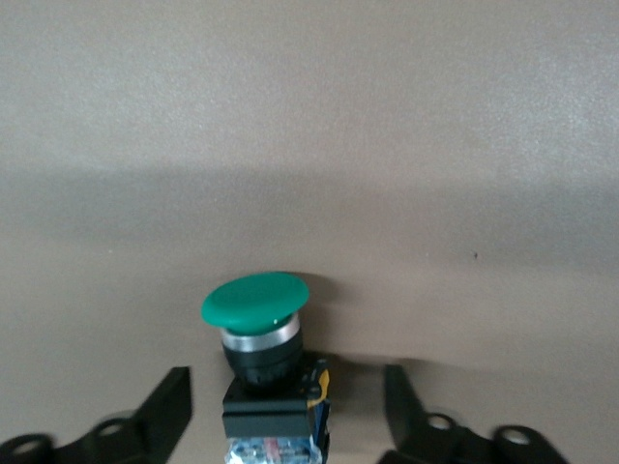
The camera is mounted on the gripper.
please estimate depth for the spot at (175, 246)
155 mm
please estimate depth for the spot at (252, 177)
145 mm
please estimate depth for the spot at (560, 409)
144 mm
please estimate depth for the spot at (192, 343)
163 mm
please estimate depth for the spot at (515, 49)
123 mm
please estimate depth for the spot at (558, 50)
121 mm
